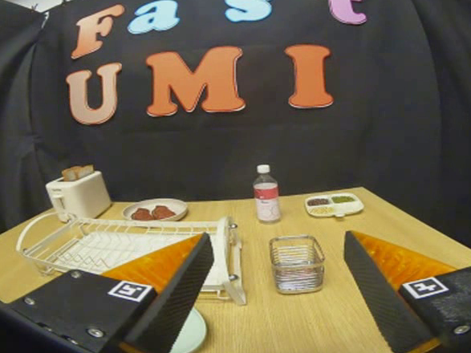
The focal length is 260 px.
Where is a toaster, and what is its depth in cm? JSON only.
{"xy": [79, 197], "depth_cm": 58.1}
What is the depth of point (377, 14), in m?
0.859
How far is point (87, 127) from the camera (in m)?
0.836
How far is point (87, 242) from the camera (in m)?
0.469
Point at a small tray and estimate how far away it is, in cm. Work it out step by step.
Position in the image: (343, 203)
Edges: (304, 204), (363, 204)
Size in pixels = 363 − 304 = 59 px
Real size ≈ 16.6 cm
Depth = focal length × real size ÷ size in pixels = 260 × 16.6 ÷ 59 = 73.2 cm
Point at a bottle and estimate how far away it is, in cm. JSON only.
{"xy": [265, 185], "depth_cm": 62.5}
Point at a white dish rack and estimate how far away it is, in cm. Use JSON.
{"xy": [93, 243], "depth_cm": 47.1}
